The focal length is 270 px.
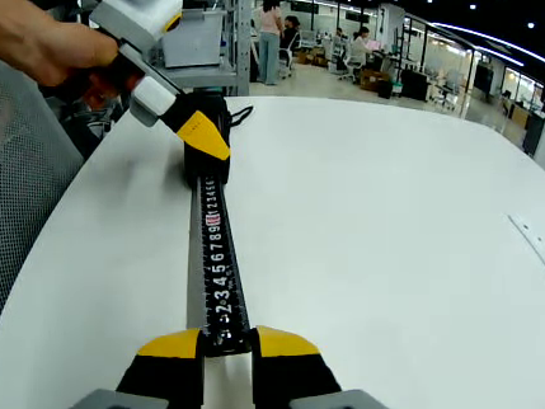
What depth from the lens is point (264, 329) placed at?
100mm

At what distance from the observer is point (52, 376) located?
0.314 feet

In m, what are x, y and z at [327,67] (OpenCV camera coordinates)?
(1.277, -2.933, 5.236)

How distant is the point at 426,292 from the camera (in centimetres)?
18.2

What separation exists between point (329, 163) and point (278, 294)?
204 mm

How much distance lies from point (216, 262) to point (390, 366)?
0.426 ft

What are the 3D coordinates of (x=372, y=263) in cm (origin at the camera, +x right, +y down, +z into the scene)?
(8.3, 4.7, 20.5)

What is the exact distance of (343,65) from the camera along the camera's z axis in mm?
4714

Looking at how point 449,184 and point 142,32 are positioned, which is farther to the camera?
point 449,184

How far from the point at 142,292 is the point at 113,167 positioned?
0.200 m

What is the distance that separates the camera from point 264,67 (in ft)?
12.199

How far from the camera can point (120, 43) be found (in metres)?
0.181

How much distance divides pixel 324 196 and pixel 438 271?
13.7 centimetres

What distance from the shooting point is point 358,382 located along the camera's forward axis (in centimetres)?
12.8

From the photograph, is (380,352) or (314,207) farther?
(314,207)

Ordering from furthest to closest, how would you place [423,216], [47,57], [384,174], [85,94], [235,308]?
[384,174]
[423,216]
[85,94]
[47,57]
[235,308]

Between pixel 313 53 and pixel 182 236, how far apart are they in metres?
6.115

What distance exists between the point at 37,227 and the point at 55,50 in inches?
7.63

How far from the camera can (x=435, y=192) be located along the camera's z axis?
0.305 metres

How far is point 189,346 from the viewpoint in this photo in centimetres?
8.3

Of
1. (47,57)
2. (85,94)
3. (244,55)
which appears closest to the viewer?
(47,57)

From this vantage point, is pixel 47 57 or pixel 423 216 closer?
pixel 47 57

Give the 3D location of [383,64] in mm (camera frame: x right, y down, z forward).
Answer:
(2089, -2483, 4097)
